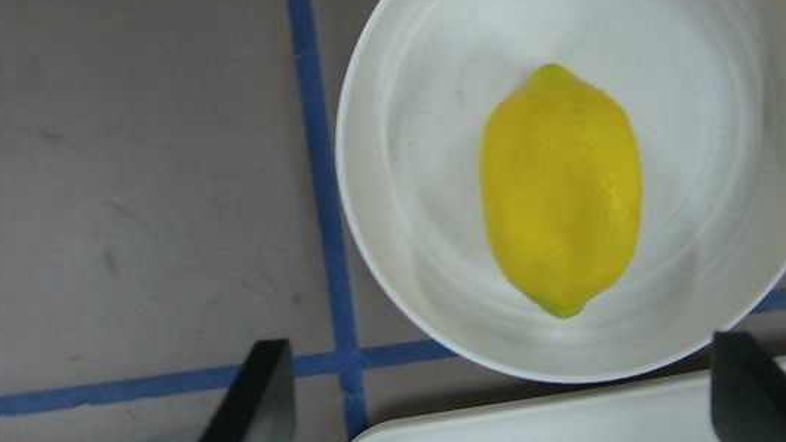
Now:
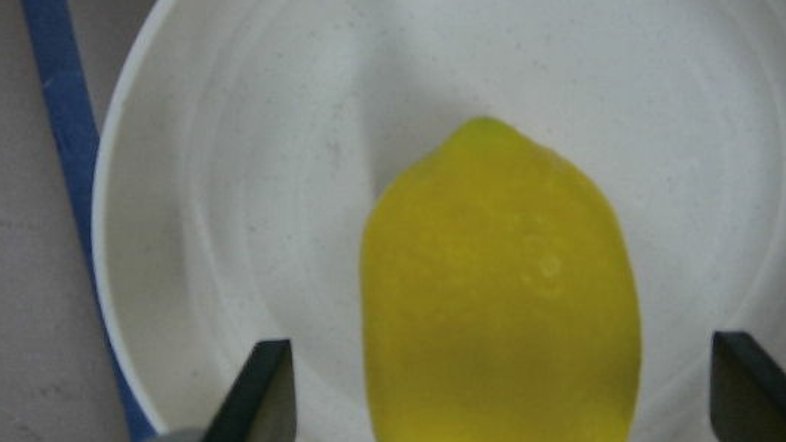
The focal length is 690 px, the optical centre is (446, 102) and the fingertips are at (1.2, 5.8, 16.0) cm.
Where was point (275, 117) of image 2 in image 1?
[426, 76]
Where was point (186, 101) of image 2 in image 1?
[381, 64]
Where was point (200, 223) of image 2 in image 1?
[383, 138]
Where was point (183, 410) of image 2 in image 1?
[379, 255]
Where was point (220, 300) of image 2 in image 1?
[391, 188]
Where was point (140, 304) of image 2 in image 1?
[356, 180]
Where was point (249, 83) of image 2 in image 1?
[413, 55]
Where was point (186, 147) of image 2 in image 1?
[379, 90]
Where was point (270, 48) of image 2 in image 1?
[425, 34]
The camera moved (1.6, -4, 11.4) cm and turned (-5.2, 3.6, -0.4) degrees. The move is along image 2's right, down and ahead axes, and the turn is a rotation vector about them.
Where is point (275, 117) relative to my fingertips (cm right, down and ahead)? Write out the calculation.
Same point in image 1: (426, 76)
Lens distortion: small
Corrected for the turn = (426, 76) rotated by (5.2, -3.6, 0.4) degrees = (383, 12)
Shift in x = 383 - 275 = 108 px
Pixels from centre = 383 - 446 = -63 px
Depth = (focal length * move right - pixels from centre * move ahead) / shift = (690 * 1.6 - (-63) * 11.4) / 108 = (1104 - (-718.2)) / 108 = 1822.2 / 108 = 16.9 cm
Right of the camera = (x - centre x) * depth / focal length = (275 - 446) * 16.9 / 690 = -4.2 cm
Down from the camera = (y - centre y) * depth / focal length = (117 - 102) * 16.9 / 690 = 0.4 cm
Offset = (right, down, depth) - fingertips = (-4.2, 0.4, 16.9) - (1.2, 5.8, 16.0) = (-5.4, -5.4, 0.9) cm
Between the fingers? no
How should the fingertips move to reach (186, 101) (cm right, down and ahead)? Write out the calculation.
Same point in image 1: (381, 64)
Lens distortion: small
Corrected for the turn = (381, 64) rotated by (5.2, -3.6, 0.4) degrees = (337, 0)
Shift in x = 337 - 186 = 151 px
Pixels from centre = 337 - 446 = -109 px
Depth = (focal length * move right - pixels from centre * move ahead) / shift = (690 * 1.6 - (-109) * 11.4) / 151 = (1104 - (-1242.6)) / 151 = 2346.6 / 151 = 15.5 cm
Right of the camera = (x - centre x) * depth / focal length = (186 - 446) * 15.5 / 690 = -5.8 cm
Down from the camera = (y - centre y) * depth / focal length = (101 - 102) * 15.5 / 690 = 0.0 cm
Offset = (right, down, depth) - fingertips = (-5.8, 0.0, 15.5) - (1.2, 5.8, 16.0) = (-7.0, -5.8, -0.5) cm
Between the fingers? no
